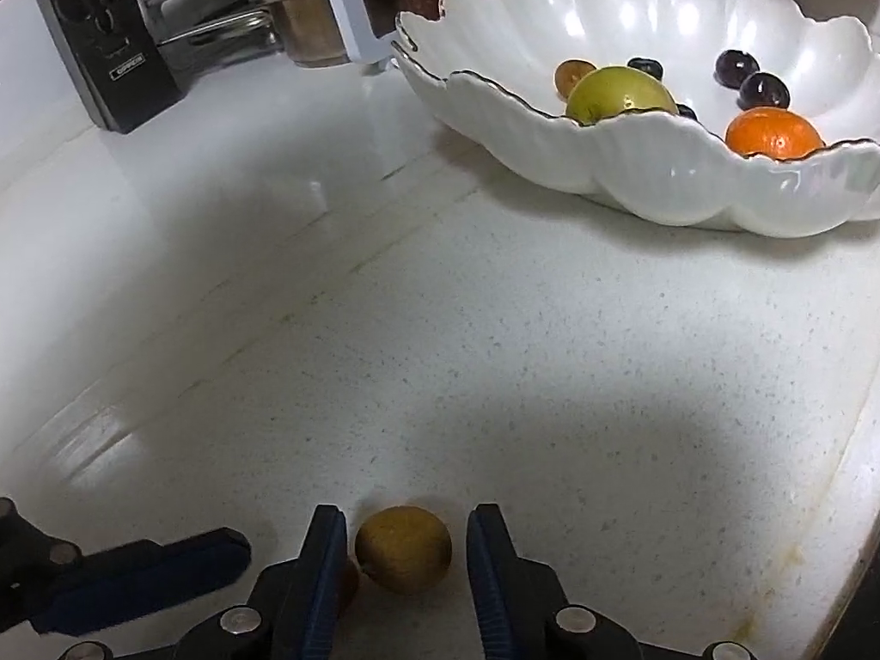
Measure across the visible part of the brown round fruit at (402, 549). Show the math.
True size ≈ 2.2 cm
Edges: (402, 505), (402, 595)
Size in the image = 595 − 505 = 90 px
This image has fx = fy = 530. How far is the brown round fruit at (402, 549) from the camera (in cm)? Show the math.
Depth = focal length × true size ÷ size in the image = 530 × 2.2 ÷ 90 = 13.0 cm
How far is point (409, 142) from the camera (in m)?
0.279
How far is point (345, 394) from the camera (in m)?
0.175
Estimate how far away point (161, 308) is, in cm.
23.5
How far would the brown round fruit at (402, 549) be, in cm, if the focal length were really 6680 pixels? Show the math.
Depth = focal length × true size ÷ size in the image = 6680 × 2.2 ÷ 90 = 163.3 cm
